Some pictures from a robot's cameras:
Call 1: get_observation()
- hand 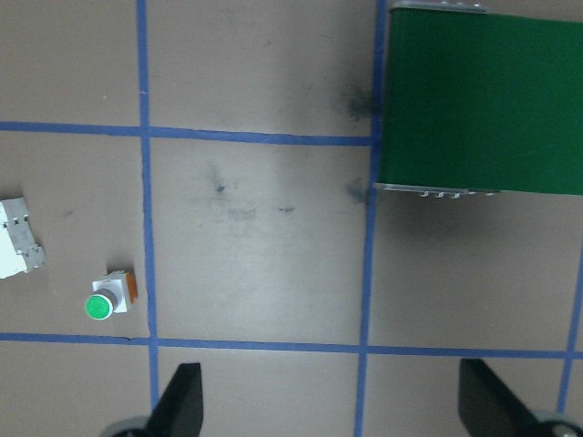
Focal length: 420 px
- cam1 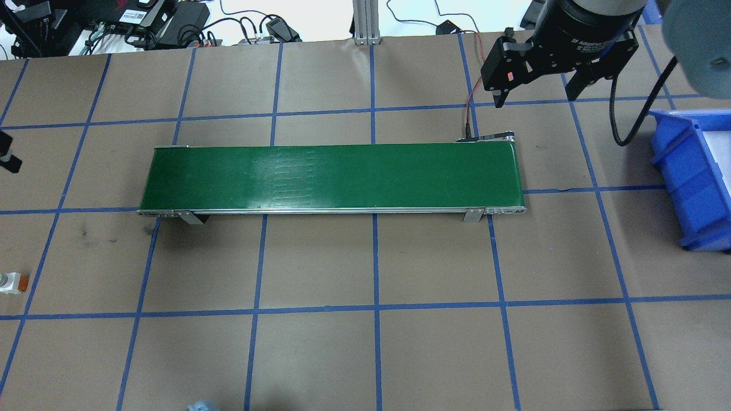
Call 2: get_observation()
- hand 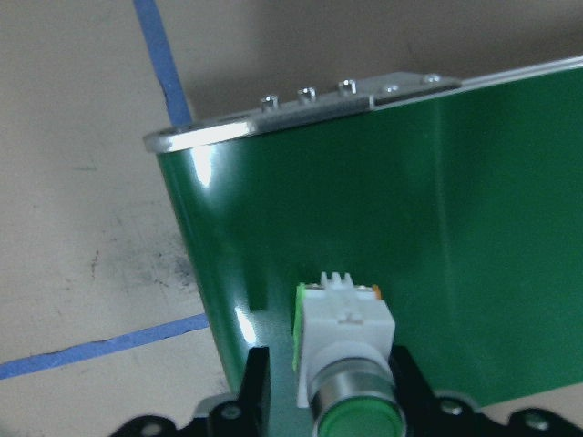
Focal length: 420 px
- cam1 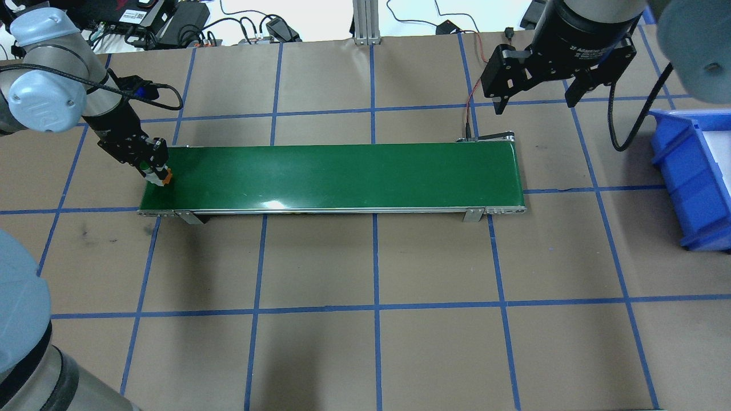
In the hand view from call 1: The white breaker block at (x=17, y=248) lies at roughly 43 cm from the camera.
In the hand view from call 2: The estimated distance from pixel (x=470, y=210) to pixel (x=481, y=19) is 11 cm.
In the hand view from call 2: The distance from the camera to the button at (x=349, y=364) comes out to 13 cm.
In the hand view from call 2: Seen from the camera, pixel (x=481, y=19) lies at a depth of 21 cm.
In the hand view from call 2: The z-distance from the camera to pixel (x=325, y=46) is 21 cm.
